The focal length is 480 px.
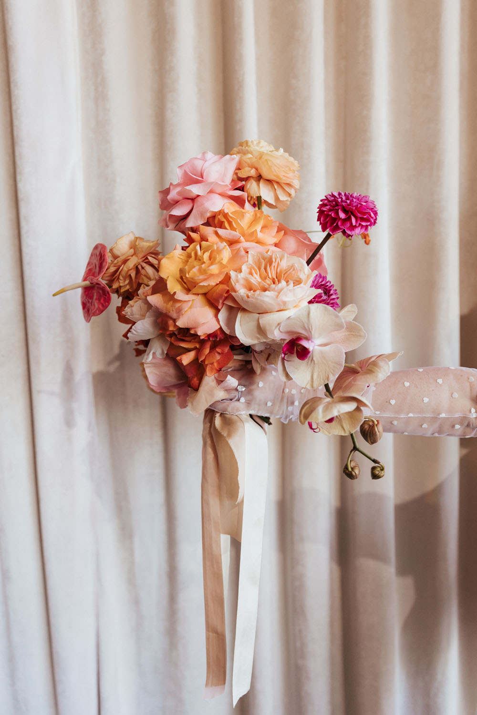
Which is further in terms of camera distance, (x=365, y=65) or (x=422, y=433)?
(x=365, y=65)

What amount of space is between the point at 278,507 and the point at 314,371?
2.02 ft

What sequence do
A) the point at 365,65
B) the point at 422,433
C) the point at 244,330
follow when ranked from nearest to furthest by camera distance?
the point at 244,330 → the point at 422,433 → the point at 365,65

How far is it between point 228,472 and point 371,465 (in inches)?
16.5

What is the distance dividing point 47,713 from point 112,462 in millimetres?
554

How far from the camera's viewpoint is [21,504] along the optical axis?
0.98m

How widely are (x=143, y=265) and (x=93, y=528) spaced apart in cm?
62

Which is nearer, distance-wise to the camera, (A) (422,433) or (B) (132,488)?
(A) (422,433)

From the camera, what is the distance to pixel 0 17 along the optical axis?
0.89 metres

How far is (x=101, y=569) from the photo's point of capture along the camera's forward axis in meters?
1.01

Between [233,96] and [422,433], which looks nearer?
[422,433]

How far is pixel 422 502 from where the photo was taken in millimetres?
1010

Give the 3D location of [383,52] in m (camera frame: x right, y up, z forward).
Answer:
(0.27, 0.57, 0.90)

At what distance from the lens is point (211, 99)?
0.95 metres

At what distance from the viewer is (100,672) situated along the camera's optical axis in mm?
1004

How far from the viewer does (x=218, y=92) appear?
96 cm

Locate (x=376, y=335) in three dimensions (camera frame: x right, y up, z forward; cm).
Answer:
(28, 4, 95)

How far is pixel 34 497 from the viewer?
99 cm

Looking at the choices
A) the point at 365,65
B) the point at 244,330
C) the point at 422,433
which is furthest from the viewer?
the point at 365,65

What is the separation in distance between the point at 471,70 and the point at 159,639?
1.34 m

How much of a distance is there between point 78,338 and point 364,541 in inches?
28.6

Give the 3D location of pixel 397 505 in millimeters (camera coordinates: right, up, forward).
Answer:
(342, -320, 1027)

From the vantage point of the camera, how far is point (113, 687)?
101 centimetres
